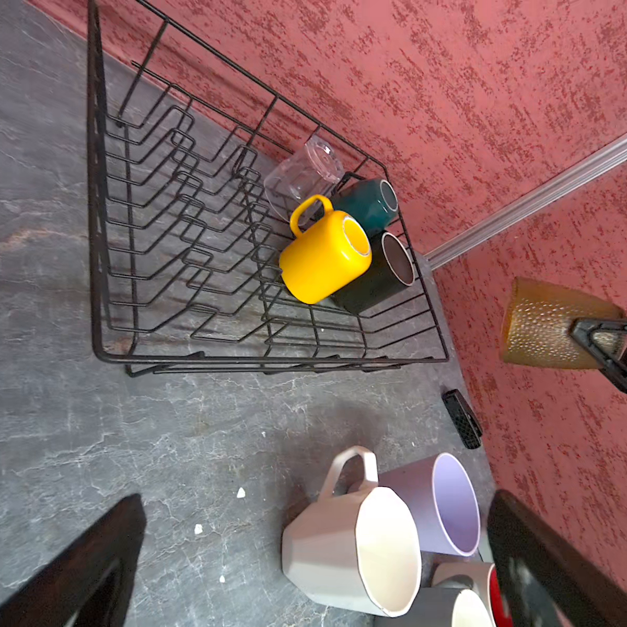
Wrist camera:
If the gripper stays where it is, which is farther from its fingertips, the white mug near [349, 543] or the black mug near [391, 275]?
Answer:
the black mug
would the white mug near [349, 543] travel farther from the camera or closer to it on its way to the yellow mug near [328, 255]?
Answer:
farther
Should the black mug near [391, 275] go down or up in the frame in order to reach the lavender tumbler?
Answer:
down
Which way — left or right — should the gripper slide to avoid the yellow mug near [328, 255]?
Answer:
left
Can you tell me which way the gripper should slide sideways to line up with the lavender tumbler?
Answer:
right
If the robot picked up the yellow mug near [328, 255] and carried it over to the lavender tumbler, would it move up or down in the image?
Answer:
down
